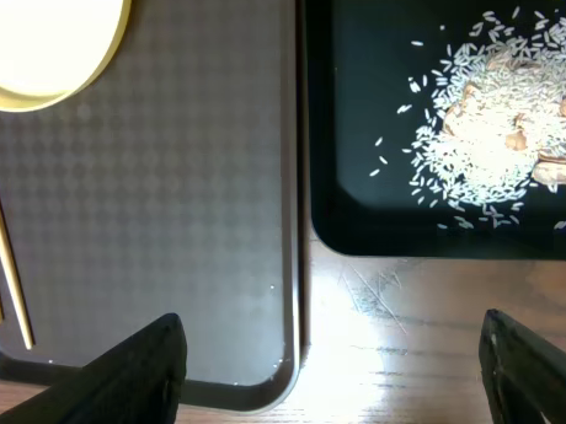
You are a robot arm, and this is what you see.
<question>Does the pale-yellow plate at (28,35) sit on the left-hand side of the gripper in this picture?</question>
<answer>yes</answer>
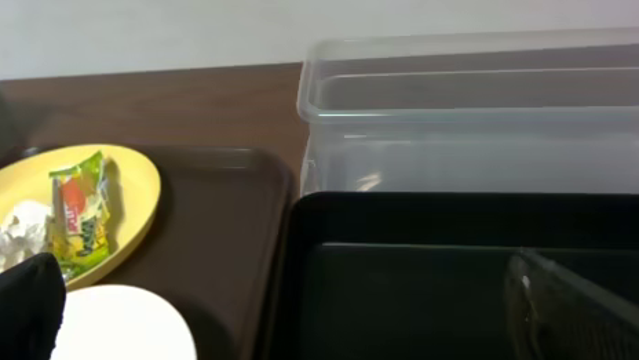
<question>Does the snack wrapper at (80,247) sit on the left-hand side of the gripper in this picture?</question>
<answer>yes</answer>
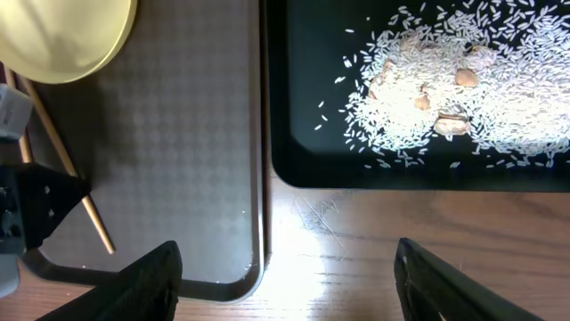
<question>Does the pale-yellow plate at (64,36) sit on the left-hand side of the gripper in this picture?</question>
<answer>yes</answer>
